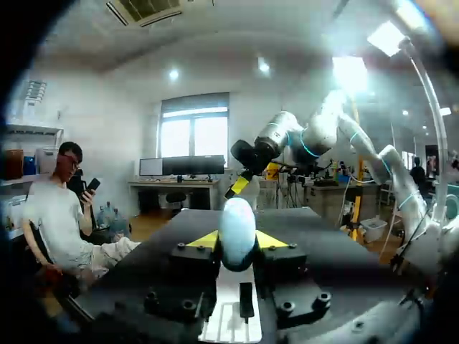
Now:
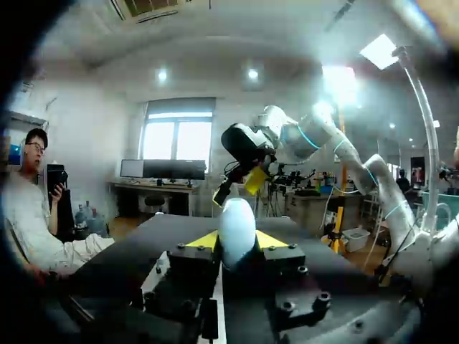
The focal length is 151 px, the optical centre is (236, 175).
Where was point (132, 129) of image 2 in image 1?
[148, 129]
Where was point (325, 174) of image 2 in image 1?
[342, 164]
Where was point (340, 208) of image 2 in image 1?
[357, 197]
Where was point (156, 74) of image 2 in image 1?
[168, 75]
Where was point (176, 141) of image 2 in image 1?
[193, 137]
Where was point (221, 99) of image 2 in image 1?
[235, 94]
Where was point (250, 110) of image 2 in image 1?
[265, 103]
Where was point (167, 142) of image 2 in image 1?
[184, 139]
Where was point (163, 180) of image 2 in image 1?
[183, 176]
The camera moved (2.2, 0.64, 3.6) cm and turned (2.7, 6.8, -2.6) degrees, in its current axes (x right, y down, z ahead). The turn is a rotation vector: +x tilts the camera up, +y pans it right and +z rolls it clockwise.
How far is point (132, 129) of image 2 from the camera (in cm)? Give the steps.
Same point in image 1: (148, 129)
Lens distortion: too large to triangulate
Depth ≈ 259.3 cm
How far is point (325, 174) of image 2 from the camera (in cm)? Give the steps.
Same point in image 1: (342, 164)
Lens distortion: too large to triangulate
Depth ≈ 220.9 cm
